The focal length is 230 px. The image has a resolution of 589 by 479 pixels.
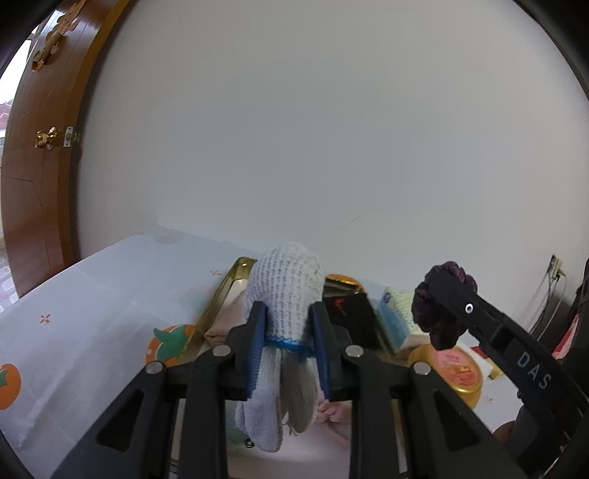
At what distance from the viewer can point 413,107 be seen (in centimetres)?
34.4

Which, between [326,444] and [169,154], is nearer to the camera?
[326,444]

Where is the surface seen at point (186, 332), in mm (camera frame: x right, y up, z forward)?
(-113, -89, 223)

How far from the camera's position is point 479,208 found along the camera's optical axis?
15.63 inches

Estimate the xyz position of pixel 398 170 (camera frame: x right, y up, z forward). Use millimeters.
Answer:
(226, 169, 400)

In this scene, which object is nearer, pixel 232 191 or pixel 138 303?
pixel 138 303

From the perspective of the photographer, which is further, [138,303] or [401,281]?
[401,281]

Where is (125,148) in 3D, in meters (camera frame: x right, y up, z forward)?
(-0.420, 0.269, 0.424)

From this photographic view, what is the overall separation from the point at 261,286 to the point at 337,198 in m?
0.357

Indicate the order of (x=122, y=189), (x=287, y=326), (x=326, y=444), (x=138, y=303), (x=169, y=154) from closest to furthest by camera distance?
(x=287, y=326) → (x=326, y=444) → (x=138, y=303) → (x=169, y=154) → (x=122, y=189)

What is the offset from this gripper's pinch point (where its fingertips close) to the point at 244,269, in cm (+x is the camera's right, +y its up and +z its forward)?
(-6.5, 1.0, 20.1)

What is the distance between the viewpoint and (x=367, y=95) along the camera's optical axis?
0.352m

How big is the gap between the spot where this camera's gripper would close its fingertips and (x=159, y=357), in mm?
150

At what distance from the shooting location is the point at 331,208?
445mm

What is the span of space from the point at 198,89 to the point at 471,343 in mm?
795

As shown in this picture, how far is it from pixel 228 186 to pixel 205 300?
258 mm

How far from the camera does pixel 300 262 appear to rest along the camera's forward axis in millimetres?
128

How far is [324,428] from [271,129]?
0.473m

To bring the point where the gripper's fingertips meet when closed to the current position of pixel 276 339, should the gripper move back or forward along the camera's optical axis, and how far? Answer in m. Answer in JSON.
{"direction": "back", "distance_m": 0.027}

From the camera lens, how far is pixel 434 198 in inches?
16.10

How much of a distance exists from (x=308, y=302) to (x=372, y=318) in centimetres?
18.7

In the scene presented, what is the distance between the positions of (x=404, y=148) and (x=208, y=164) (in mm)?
410

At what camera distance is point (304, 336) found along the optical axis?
0.349 feet

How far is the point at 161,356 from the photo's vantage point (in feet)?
0.593

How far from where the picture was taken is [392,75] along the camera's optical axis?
32.2 centimetres

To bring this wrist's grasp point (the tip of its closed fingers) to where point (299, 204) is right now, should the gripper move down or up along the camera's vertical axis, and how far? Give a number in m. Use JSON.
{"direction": "up", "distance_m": 0.133}

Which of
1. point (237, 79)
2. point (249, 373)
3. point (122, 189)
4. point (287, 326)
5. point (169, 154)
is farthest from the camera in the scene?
point (122, 189)
